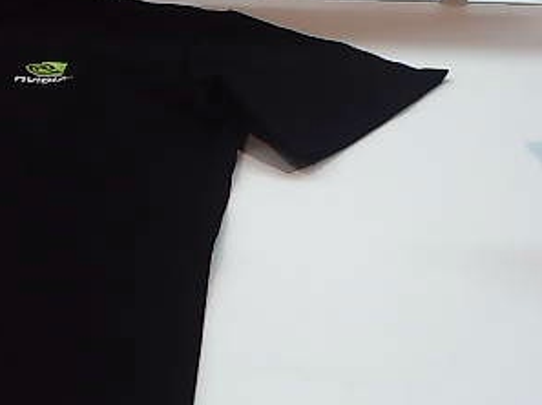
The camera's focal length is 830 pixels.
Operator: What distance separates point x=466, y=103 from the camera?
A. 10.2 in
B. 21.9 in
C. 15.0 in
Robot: B
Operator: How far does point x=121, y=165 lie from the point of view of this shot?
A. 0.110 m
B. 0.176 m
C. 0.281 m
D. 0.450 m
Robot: D
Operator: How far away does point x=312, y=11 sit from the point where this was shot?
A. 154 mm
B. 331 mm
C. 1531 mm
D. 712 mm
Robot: D
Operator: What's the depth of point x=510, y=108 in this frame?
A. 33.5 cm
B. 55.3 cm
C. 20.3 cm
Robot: B
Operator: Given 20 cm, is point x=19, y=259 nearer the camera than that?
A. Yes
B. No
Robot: B
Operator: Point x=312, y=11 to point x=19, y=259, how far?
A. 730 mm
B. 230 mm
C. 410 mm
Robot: C
